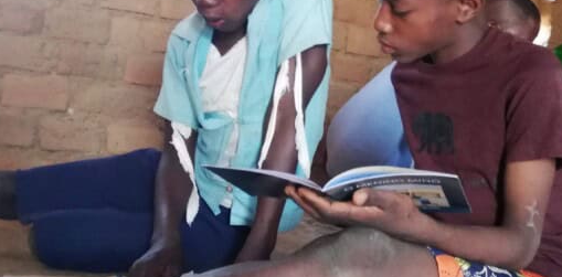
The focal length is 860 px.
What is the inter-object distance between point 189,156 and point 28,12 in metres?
1.71

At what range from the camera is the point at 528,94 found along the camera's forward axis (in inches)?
63.8

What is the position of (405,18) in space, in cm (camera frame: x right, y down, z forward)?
(25, -24, 171)

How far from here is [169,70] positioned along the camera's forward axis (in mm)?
2184

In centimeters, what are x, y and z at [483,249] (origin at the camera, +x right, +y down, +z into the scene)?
(37, 21, 157)

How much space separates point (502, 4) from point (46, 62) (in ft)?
6.18

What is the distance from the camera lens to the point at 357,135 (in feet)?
9.51

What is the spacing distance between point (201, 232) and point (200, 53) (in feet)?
1.43

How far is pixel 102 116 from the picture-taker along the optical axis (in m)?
3.83

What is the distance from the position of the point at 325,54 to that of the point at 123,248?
753 mm

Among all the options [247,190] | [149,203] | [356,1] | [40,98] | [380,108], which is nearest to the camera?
[247,190]

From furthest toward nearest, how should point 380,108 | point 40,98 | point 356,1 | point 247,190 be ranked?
point 356,1 → point 40,98 → point 380,108 → point 247,190

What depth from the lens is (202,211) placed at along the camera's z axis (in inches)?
83.0

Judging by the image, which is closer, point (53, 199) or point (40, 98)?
point (53, 199)

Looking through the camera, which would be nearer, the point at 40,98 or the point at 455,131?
the point at 455,131

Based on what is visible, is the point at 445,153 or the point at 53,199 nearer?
the point at 445,153

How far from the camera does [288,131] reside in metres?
1.98

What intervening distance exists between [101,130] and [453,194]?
266cm

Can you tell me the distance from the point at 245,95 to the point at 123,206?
20.2 inches

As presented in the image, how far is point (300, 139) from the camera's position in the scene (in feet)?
6.52

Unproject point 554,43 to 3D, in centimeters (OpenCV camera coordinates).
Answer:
(200, -69, 611)

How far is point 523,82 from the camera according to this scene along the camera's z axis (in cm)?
164

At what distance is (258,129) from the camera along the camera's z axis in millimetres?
2043
